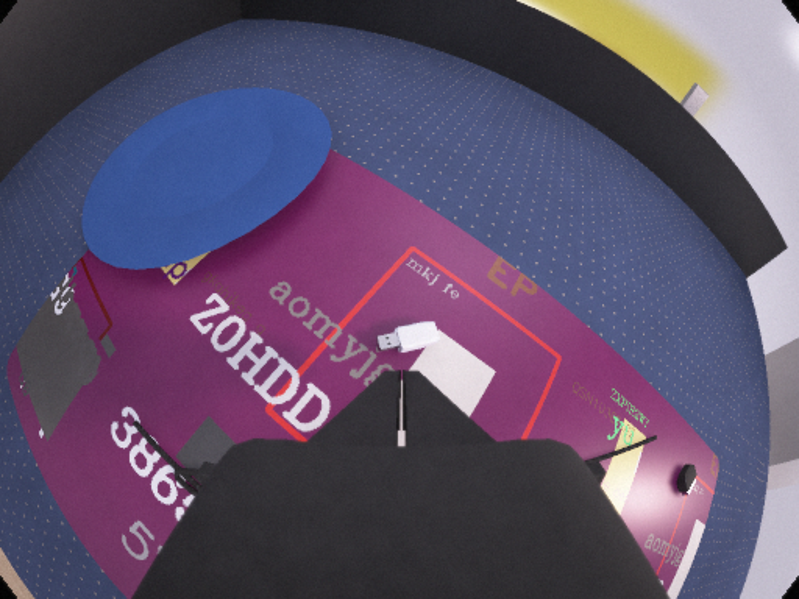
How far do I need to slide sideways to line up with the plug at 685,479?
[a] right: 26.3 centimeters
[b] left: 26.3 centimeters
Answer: a
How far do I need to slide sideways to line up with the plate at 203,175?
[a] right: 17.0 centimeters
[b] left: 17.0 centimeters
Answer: b
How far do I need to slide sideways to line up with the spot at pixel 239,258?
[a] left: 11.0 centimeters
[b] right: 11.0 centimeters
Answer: a
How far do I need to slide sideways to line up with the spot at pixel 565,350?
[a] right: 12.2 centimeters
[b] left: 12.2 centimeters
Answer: a
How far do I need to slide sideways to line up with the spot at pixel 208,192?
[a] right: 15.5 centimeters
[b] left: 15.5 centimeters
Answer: b
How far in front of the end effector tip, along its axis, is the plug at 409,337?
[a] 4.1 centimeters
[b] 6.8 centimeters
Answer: a
